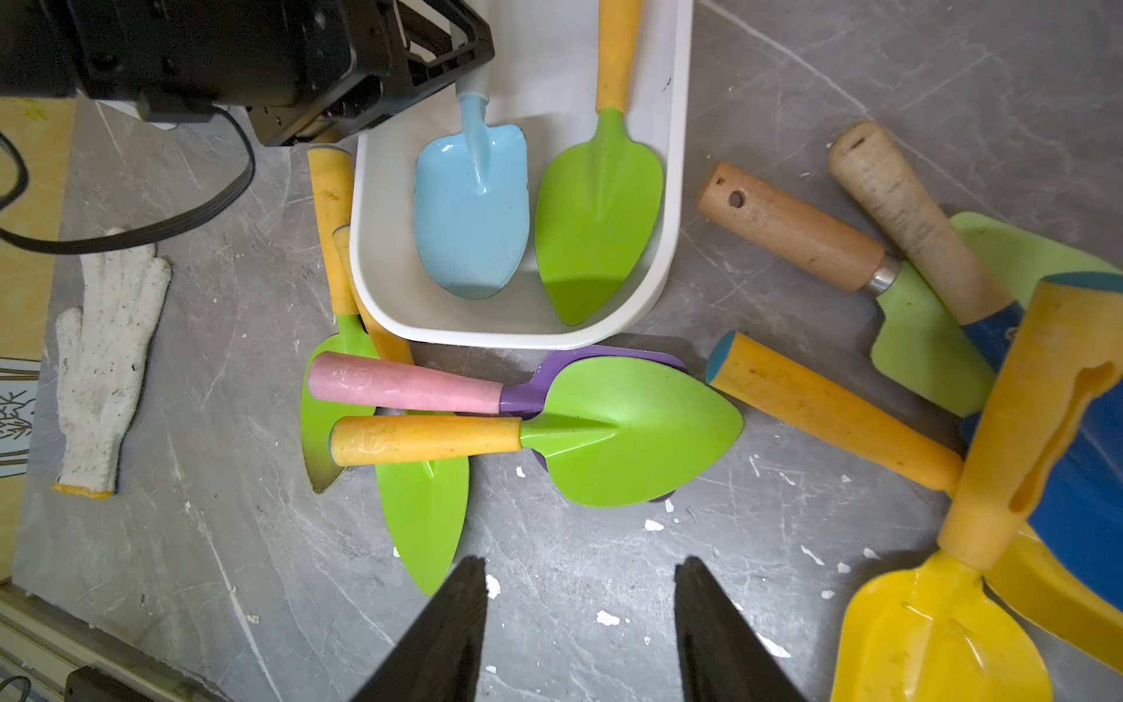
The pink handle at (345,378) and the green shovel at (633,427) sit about 155 millimeters from each other.
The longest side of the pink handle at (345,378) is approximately 102 millimeters.
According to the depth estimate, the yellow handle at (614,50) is 202 millimeters from the camera.
